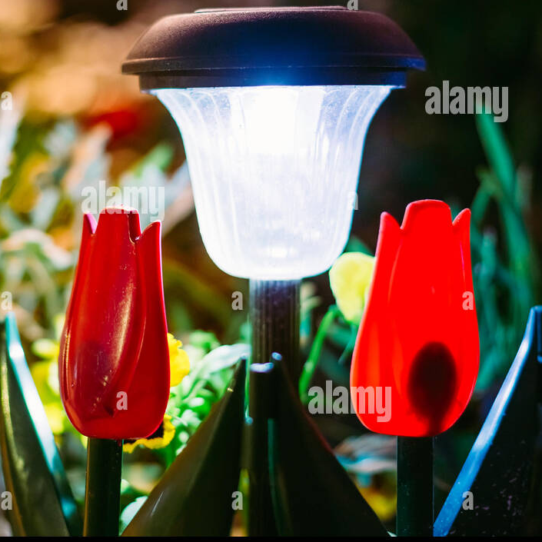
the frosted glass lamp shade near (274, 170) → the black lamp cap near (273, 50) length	5.5 cm
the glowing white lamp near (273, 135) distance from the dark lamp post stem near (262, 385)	10.1 cm
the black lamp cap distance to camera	45.7 cm
